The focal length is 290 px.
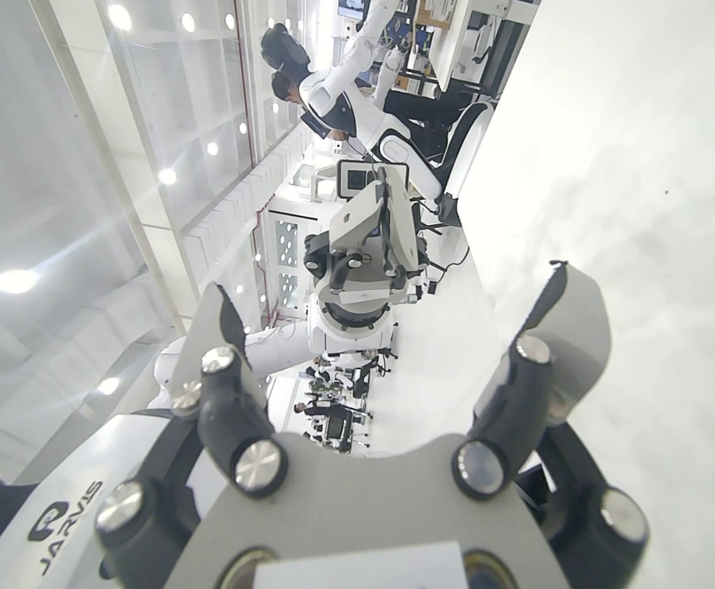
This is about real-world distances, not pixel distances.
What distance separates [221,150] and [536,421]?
198.15 inches

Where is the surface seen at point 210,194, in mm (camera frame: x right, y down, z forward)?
(-2069, -1470, 4279)

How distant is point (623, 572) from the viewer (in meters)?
0.057

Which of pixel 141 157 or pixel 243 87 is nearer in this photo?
pixel 141 157

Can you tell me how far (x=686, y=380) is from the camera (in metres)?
0.127

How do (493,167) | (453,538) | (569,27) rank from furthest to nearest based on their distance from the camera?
(493,167), (569,27), (453,538)

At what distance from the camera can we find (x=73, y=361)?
10.907ft

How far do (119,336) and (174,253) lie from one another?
43.25 inches

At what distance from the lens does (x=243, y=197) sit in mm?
4452

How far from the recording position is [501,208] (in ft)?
1.148

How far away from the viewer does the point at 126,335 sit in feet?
12.495

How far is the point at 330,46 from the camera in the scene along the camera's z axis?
404.2 centimetres

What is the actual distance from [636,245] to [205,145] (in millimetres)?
4786

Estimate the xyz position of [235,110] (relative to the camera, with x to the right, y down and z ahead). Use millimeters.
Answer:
(-1760, -2709, 4167)

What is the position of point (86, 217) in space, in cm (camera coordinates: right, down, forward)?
(-265.3, -79.9, 316.2)

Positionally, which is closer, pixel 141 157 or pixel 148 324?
pixel 141 157

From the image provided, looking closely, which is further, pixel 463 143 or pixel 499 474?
pixel 463 143

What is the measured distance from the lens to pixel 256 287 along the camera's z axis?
5.442 m

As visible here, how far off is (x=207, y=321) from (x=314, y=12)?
560.9cm

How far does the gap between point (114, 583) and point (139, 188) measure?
12.295ft

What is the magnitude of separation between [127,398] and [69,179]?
2555mm

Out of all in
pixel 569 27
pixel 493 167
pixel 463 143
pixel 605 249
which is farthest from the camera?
pixel 463 143

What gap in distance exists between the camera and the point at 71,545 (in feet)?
1.134
